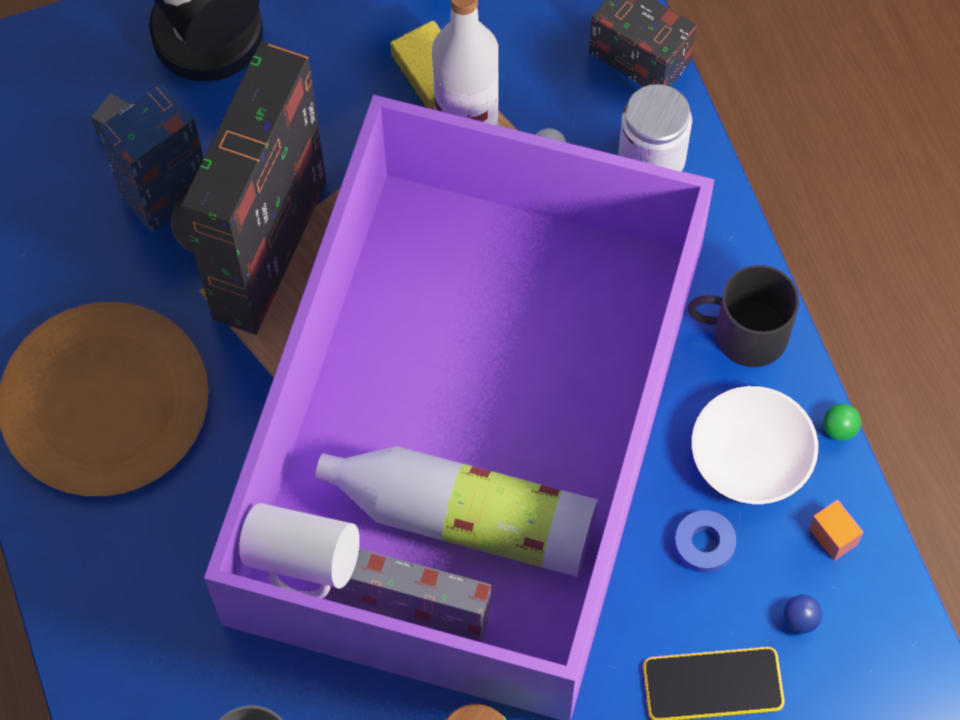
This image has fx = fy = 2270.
Q1. What's the depth to the ball at <802, 613>?
A1. 248 centimetres

Q2. What depth would a depth sensor at the camera report for the plate at <103, 399>?
A2. 263 centimetres

Q3. How far is the jar at <656, 127> from where the picture was taken?
A3. 264 centimetres

